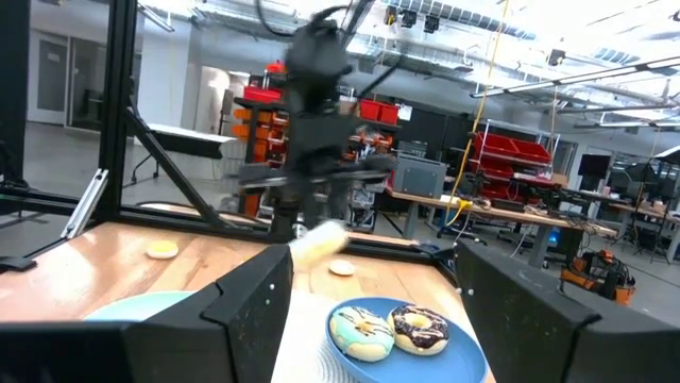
(1) What's the distance to the spot at (152, 260) from the camera position? I need it in inches.
Solution: 22.7 in
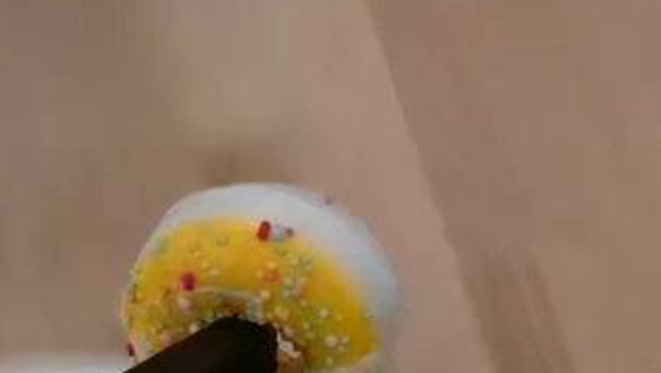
(2) What's the distance to the spot at (253, 272) from the camera position? I need it in inches.
Solution: 3.8 in
